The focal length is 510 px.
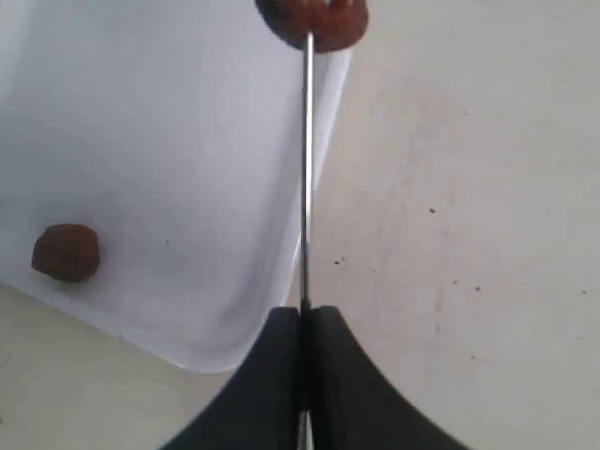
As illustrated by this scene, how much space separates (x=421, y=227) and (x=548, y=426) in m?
0.065

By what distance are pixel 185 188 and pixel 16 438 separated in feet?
0.450

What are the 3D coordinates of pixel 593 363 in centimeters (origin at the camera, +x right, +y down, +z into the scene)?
(8.0, 3.8, 14.2)

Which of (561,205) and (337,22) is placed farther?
(561,205)

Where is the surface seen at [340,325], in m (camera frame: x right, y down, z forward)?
(0.008, 0.021, 0.107)

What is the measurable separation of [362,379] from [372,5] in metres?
0.137

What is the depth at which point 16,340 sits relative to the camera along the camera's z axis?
23.4cm

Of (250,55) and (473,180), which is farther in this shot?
(250,55)

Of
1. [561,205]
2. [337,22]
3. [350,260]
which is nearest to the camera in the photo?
[337,22]

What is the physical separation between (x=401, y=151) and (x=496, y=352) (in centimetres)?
6.8

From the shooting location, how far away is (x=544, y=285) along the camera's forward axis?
0.487 ft

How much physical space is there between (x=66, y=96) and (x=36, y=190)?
0.045 m

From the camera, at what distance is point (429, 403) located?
15.9cm

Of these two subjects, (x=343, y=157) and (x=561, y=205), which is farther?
(x=343, y=157)

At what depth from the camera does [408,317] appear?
163 millimetres

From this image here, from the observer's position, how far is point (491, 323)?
153mm

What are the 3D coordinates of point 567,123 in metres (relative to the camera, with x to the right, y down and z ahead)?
(0.078, -0.030, 0.149)

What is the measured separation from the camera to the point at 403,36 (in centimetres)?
17.0

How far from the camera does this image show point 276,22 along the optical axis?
0.100 meters

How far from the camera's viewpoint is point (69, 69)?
232 mm

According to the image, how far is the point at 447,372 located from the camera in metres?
0.158

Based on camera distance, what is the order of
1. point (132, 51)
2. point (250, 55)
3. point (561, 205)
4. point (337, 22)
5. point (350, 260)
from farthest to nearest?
point (132, 51)
point (250, 55)
point (350, 260)
point (561, 205)
point (337, 22)

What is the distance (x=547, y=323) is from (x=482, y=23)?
0.307ft
